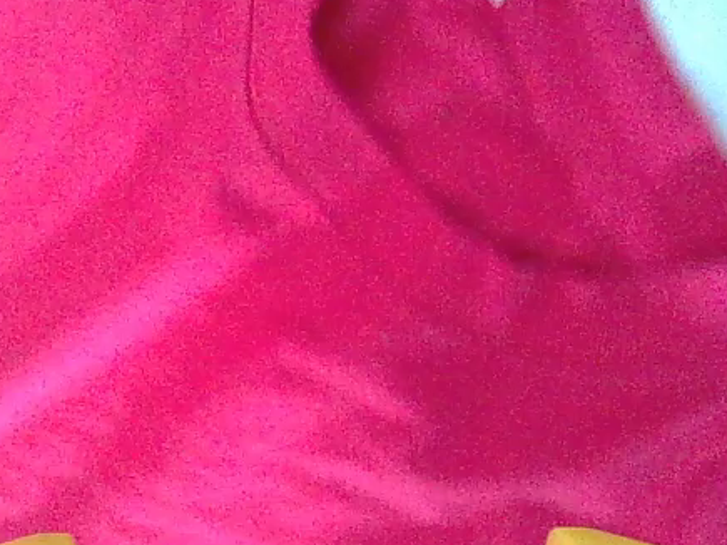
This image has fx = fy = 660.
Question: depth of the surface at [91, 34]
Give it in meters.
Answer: Around 0.180 m

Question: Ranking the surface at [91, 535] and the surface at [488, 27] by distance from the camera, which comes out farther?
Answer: The surface at [91, 535]

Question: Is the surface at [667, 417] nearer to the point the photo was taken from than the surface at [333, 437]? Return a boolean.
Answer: True

